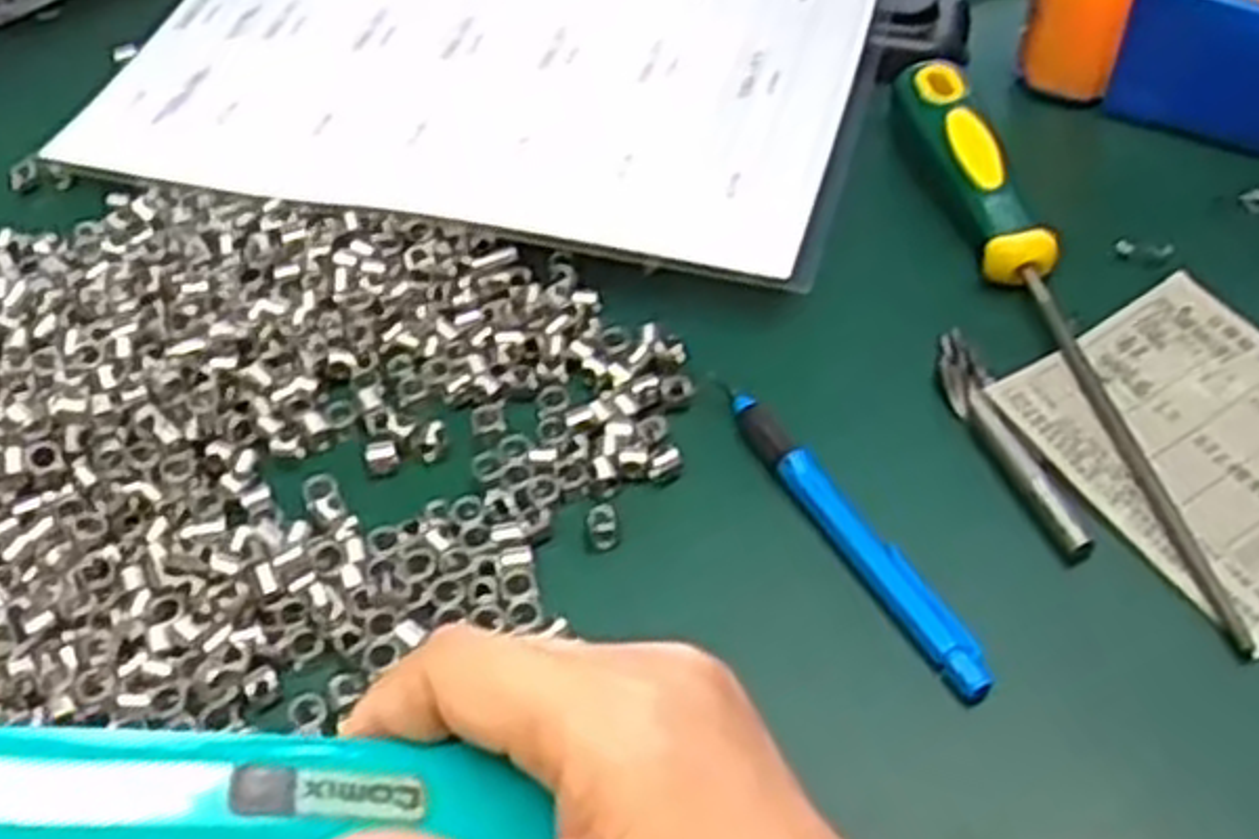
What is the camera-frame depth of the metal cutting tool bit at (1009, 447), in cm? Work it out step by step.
Edges: (938, 342), (1082, 560)
Actual size across the line of sight ≈ 8.1 cm
Apparent size = √((1082 − 938)² + (560 − 342)²) = 261 px
Focal length ≈ 1380 px
Depth = focal length × actual size ÷ apparent size = 1380 × 8.1 ÷ 261 = 42.8 cm
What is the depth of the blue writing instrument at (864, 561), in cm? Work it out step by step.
Edges: (731, 392), (988, 694)
Actual size across the line of sight ≈ 11.5 cm
Apparent size = √((988 − 731)² + (694 − 392)²) = 397 px
Depth = focal length × actual size ÷ apparent size = 1380 × 11.5 ÷ 397 = 40.0 cm
